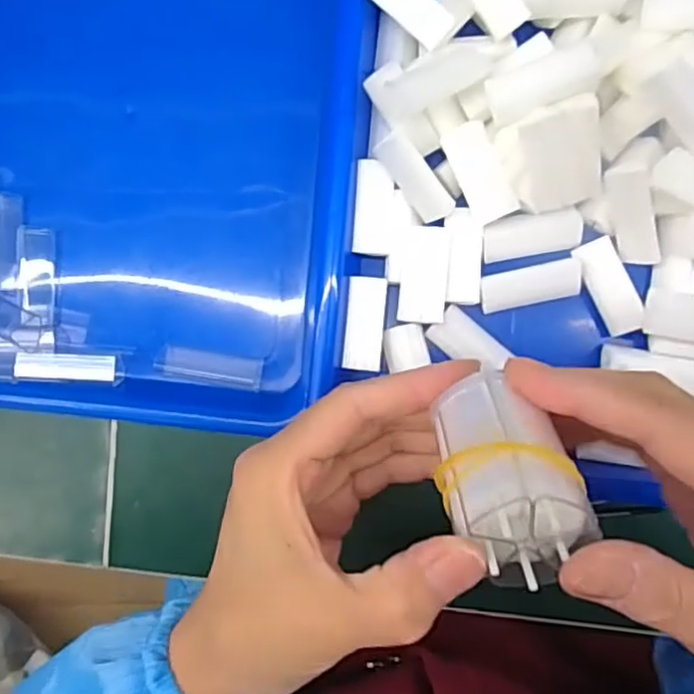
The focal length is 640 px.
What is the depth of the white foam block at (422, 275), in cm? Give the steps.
Endpoints: (427, 227), (420, 324)
True size ≈ 4.6 cm
Size in pixels = sqrt((427 - 420)^2 + (324 - 227)^2) = 97 px
Depth = focal length * true size / size in pixels = 640 * 4.6 / 97 = 30.4 cm
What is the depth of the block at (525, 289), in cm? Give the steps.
Endpoints: (481, 296), (581, 275)
True size ≈ 4.9 cm
Size in pixels = sqrt((581 - 481)^2 + (296 - 275)^2) = 102 px
Depth = focal length * true size / size in pixels = 640 * 4.9 / 102 = 30.7 cm
